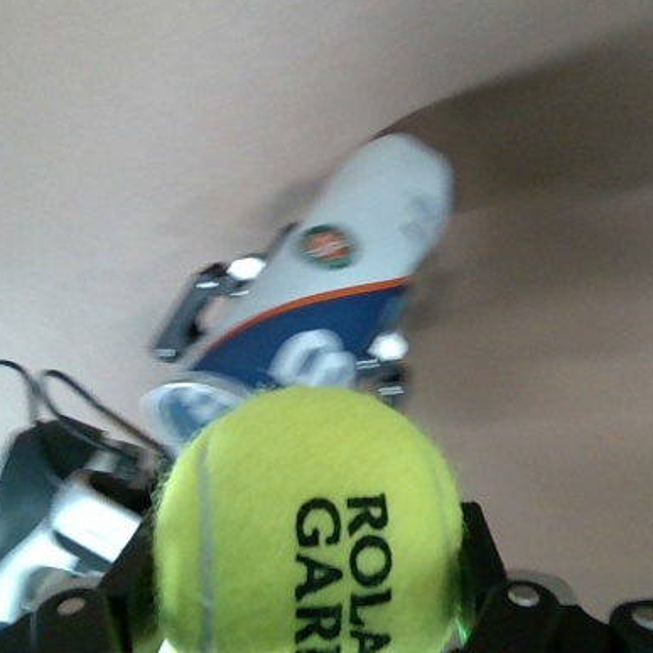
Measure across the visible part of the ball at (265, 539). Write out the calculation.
Real size ~ 6.3 cm
Endpoints: (154, 539), (461, 539)
Apparent size = 461 - 154 = 307 px
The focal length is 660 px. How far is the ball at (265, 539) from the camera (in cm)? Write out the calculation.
Depth = focal length * real size / apparent size = 660 * 6.3 / 307 = 13.5 cm
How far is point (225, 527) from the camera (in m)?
0.125
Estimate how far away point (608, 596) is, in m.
0.647
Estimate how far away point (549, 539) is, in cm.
62.8
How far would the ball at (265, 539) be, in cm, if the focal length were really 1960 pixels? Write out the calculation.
Depth = focal length * real size / apparent size = 1960 * 6.3 / 307 = 40.2 cm
